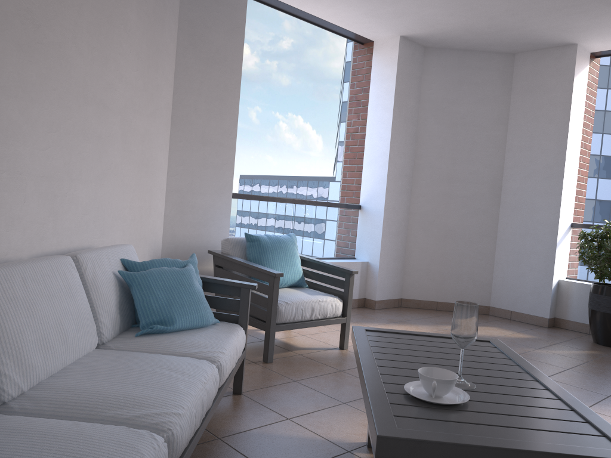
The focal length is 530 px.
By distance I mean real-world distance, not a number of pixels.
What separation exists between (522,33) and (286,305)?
3.69 m

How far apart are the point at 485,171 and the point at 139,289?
14.8ft

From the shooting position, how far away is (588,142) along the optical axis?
5.74 metres

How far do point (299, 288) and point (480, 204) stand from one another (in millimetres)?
2823

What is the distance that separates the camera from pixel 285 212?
5.13 metres

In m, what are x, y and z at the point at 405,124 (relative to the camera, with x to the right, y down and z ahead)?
(1.08, -1.13, 5.72)

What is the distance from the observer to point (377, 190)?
5.67 metres

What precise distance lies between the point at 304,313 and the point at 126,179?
1453mm

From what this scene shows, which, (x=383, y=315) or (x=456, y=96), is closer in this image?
(x=383, y=315)

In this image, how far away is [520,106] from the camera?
18.8 feet

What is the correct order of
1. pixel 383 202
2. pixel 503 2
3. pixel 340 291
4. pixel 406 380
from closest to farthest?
1. pixel 406 380
2. pixel 340 291
3. pixel 503 2
4. pixel 383 202

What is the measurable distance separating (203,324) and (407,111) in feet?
13.1

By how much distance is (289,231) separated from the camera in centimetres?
519

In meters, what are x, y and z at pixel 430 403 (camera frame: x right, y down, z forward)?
(0.38, 0.53, 1.61)

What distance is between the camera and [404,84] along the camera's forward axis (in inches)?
223

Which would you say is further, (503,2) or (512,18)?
(512,18)

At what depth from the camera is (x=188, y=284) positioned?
255 centimetres

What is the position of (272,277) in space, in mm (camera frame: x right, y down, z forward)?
(-210, 314, 3413)

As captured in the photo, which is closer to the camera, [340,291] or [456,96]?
[340,291]

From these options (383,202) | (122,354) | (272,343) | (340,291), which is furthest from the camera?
(383,202)

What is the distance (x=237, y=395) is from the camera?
9.28 ft

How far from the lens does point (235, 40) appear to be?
13.7 ft

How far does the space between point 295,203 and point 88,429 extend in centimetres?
391
